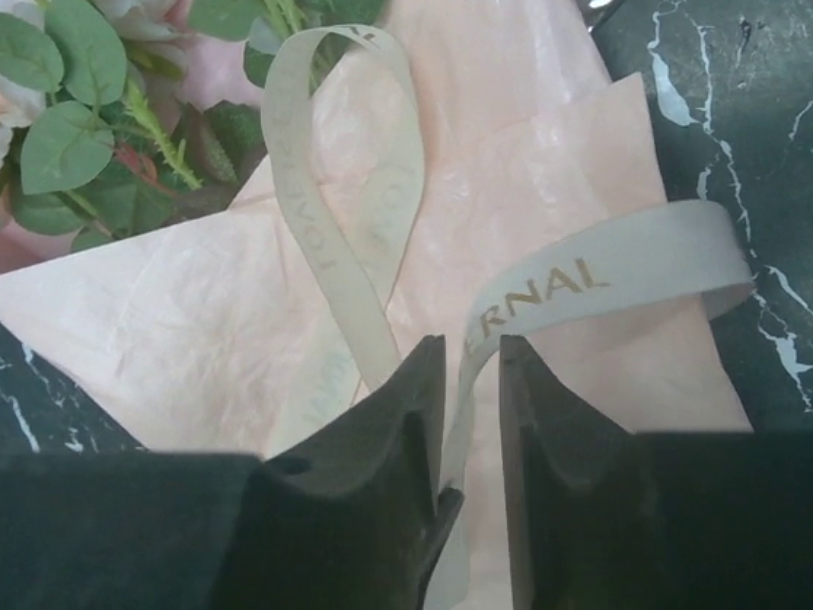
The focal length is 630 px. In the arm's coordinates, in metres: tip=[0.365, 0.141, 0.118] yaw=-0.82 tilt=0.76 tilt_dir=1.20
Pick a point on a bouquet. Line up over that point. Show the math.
Bouquet: pixel (446, 208)
Where the gripper would land: (572, 267)
Gap right in the image ≈ -0.037 m
Gap up in the image ≈ 0.025 m
Image right, in the arm's axes = (cos(yaw), sin(yaw)) = (cos(-0.82), sin(-0.82)) = (0.682, -0.731)
Image up, in the arm's axes = (-sin(yaw), cos(yaw)) = (0.731, 0.682)
Move = gap right × image right + gap up × image up = -0.037 × (0.682, -0.731) + 0.025 × (0.731, 0.682) = (-0.007, 0.044) m
Target = tip + move = (0.365, 0.141) + (-0.007, 0.044) = (0.358, 0.185) m
Distance to move = √((-0.007)² + 0.044²) = 0.045 m
Lined up before moving (within 0.02 m)? 0.045 ≥ 0.02, so no
